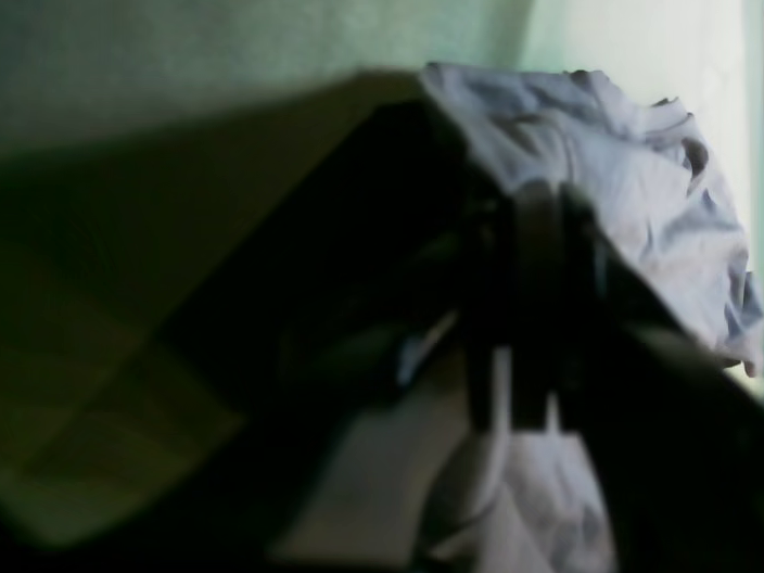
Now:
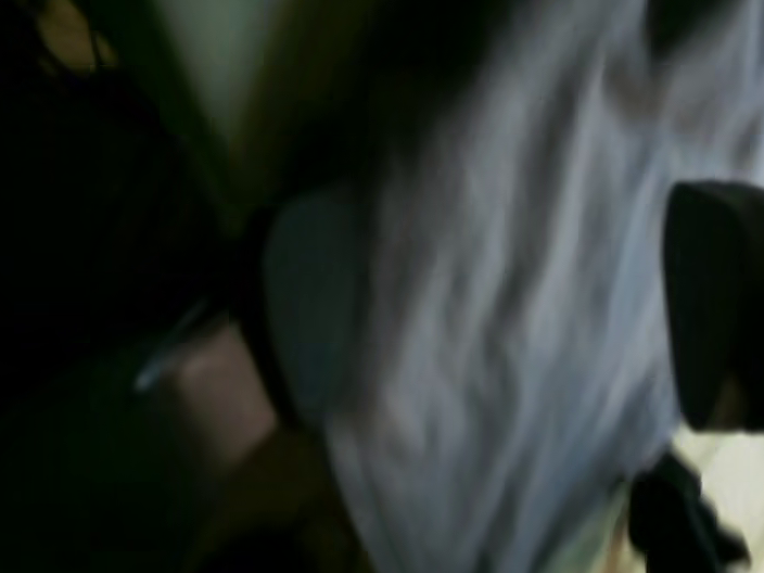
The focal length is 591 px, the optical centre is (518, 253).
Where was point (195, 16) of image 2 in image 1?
out of view
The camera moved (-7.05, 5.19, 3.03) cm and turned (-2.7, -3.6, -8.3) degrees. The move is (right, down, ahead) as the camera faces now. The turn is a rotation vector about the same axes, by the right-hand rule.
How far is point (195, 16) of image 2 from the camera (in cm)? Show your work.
Match in image 1: out of view, so can't triangulate
Depth ≈ 11.4 cm
